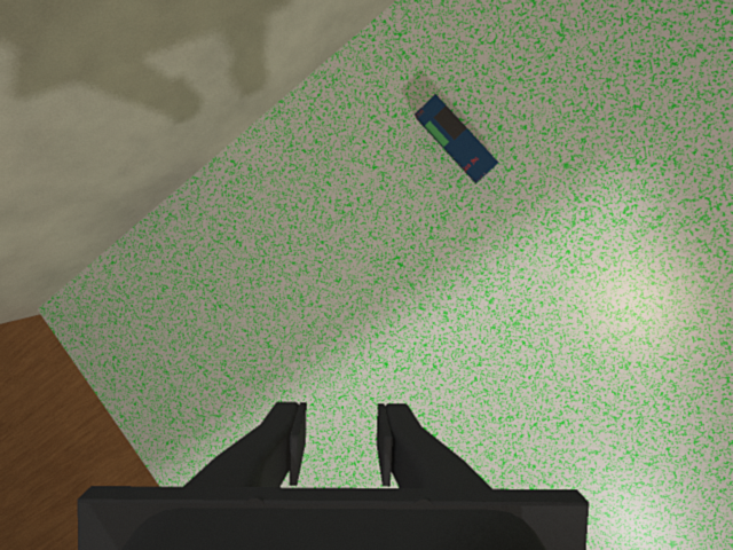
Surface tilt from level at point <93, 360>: 0 degrees
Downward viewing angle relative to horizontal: 76 degrees
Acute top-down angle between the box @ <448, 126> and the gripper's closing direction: 45 degrees
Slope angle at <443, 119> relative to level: 0 degrees
